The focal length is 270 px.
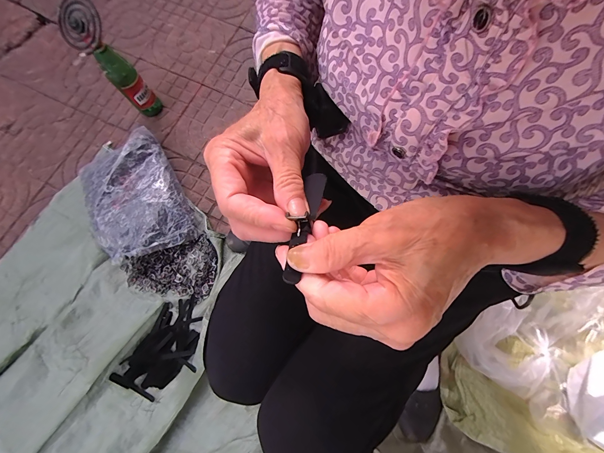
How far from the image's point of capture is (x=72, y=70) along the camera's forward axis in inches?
35.65

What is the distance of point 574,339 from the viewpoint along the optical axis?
0.606 m

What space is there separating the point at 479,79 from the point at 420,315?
15.0cm

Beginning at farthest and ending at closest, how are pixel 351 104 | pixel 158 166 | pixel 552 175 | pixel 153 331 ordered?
pixel 158 166 → pixel 153 331 → pixel 351 104 → pixel 552 175

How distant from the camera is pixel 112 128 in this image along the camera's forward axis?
84.7cm

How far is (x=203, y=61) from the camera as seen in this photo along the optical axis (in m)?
0.905

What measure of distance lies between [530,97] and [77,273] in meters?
0.932

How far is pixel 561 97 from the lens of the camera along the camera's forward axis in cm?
14.4

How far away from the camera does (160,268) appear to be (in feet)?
2.313

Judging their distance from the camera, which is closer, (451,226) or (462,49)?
(451,226)

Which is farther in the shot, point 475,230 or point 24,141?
point 24,141

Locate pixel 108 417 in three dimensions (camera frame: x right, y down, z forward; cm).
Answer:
(-43.6, 42.9, 61.5)

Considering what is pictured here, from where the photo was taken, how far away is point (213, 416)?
1.928 feet

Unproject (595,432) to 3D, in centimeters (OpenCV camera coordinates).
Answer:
(58.6, 41.1, 54.7)

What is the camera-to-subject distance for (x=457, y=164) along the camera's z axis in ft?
0.676

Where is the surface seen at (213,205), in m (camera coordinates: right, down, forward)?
(-0.248, -0.059, 0.771)

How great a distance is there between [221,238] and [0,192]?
64.8 cm

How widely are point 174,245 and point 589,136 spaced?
74.7cm

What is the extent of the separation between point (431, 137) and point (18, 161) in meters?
1.108

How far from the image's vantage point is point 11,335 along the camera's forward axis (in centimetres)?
64.4

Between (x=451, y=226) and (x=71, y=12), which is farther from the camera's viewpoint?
(x=71, y=12)

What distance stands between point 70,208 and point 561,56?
0.983 m

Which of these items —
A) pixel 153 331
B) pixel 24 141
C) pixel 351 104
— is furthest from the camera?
pixel 24 141
